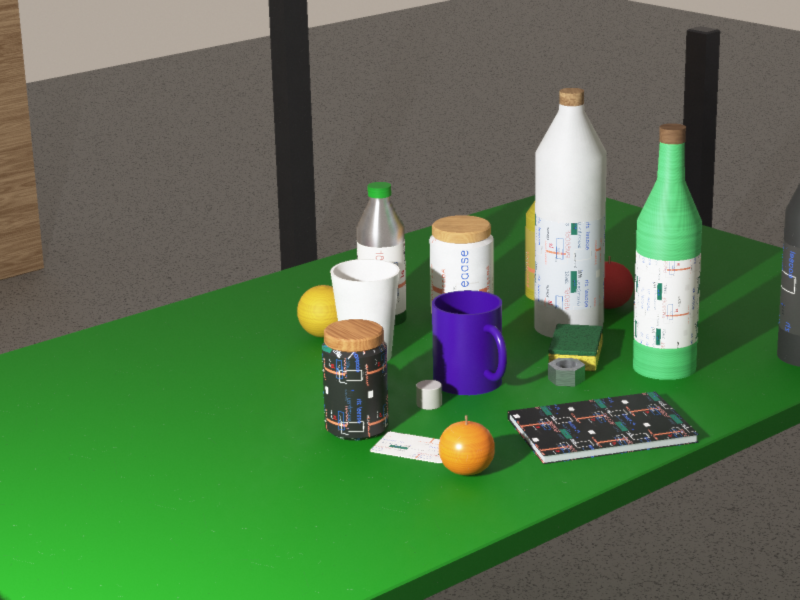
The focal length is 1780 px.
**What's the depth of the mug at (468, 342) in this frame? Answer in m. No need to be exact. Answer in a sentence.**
The mug at (468, 342) has a depth from the camera of 2.1 m.

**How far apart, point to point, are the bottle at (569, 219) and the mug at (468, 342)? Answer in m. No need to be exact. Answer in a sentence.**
The bottle at (569, 219) and the mug at (468, 342) are 0.2 m apart.

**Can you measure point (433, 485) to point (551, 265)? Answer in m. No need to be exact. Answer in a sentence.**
The distance from point (433, 485) to point (551, 265) is 0.4 m.

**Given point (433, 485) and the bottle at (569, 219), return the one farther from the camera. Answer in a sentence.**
Seen from the camera, of point (433, 485) and the bottle at (569, 219) the further one is the bottle at (569, 219).

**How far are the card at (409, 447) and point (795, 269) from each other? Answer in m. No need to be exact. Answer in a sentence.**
The actual distance between the card at (409, 447) and point (795, 269) is close to 0.5 m.

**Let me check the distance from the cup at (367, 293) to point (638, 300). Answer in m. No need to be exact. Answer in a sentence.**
A straight line from the cup at (367, 293) to point (638, 300) would be 0.3 m long.

